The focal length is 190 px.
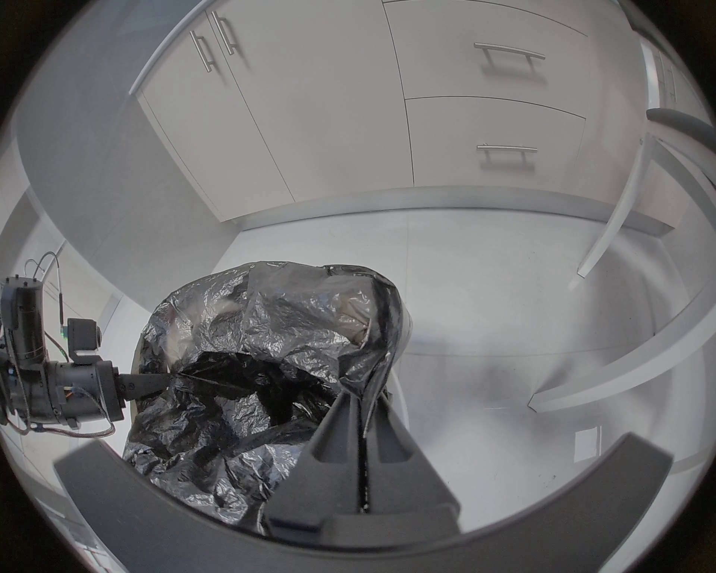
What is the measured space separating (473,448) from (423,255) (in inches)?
16.61

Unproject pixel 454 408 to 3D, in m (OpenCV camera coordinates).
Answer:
(0.158, 0.199, 0.266)

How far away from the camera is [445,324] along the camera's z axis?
359mm

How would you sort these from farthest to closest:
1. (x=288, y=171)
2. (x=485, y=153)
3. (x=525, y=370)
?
(x=288, y=171)
(x=485, y=153)
(x=525, y=370)

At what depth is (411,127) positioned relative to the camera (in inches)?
13.83

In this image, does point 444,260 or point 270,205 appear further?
point 270,205

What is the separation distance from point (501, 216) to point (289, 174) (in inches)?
26.01

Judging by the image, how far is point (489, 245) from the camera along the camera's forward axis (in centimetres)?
44.2

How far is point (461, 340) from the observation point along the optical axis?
33.2 centimetres

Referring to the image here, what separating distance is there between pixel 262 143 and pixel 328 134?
198 mm

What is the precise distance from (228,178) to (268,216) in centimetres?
22.4

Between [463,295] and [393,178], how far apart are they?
34.9 cm

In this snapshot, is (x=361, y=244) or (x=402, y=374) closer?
(x=402, y=374)

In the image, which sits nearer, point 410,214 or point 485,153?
point 485,153

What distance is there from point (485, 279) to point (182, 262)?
3.174 ft

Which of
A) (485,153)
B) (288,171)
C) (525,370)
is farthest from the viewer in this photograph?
(288,171)

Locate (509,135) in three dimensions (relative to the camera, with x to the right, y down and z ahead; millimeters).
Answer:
(346, -349, 294)

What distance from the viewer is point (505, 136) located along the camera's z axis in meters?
0.301

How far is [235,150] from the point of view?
0.440m

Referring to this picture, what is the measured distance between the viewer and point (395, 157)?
0.423 m

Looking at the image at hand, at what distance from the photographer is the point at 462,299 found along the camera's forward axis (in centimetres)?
37.9

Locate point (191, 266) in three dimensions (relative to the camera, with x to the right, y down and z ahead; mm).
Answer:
(-648, -83, 594)

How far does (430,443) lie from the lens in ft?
0.790
